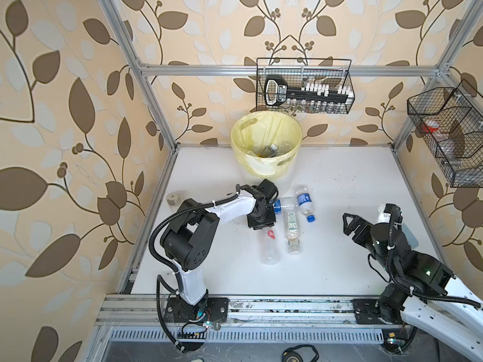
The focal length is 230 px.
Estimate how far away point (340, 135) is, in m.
1.212
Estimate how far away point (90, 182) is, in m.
0.714
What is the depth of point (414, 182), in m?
1.130
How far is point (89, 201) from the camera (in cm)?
72.0
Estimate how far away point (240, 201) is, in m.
0.622
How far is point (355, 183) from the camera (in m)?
1.085
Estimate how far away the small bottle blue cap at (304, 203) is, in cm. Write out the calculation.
True span ~ 16.1 cm
Opposite edges: (301, 185), (308, 221)
Span in the image = sqrt((308 - 301)**2 + (221 - 185)**2) = 37 px
Distance = focal length * true span / span in the image = 230 * 16.1 / 37 = 100.1 cm
